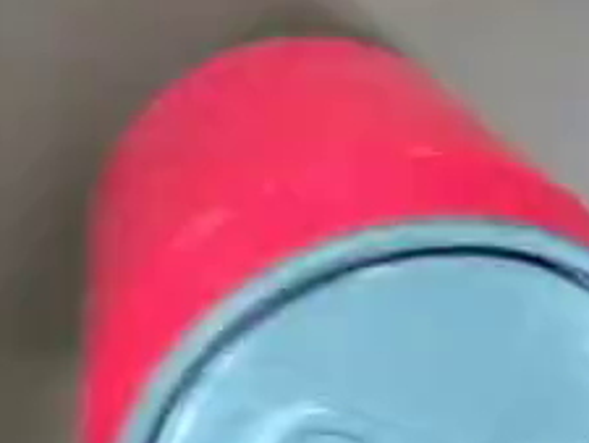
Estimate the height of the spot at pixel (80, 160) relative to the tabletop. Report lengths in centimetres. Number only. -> 0.0
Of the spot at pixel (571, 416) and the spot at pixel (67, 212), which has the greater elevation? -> spot at pixel (571, 416)
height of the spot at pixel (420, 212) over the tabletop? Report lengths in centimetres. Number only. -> 19.4
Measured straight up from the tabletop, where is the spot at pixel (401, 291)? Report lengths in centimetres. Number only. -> 20.3
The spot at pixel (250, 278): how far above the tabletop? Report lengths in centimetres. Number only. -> 19.7
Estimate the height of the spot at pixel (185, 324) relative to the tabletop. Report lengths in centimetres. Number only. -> 19.6
